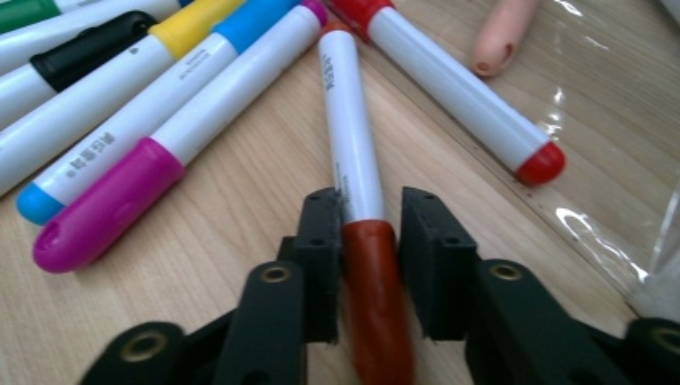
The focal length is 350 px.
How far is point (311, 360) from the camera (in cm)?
9.3
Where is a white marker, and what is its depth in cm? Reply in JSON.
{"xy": [353, 161], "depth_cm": 9.5}
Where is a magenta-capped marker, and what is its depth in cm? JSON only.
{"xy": [103, 209], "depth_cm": 10.2}
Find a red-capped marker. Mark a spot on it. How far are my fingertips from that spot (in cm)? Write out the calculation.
Where the fingertips would meet: at (367, 213), depth ≈ 11.2 cm
Red-capped marker: at (457, 89), depth ≈ 12.5 cm
Forward = object depth - fingertip depth = 12.5 - 11.2 = 1.3 cm
Right of the fingertips ≈ 3.4 cm
Down from the fingertips ≈ -4.4 cm
Distance = √(forward² + right² + down²) = √(1.3² + 3.4² + (-4.4)²) = 5.7 cm
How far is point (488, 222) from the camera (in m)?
0.116
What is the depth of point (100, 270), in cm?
10.9
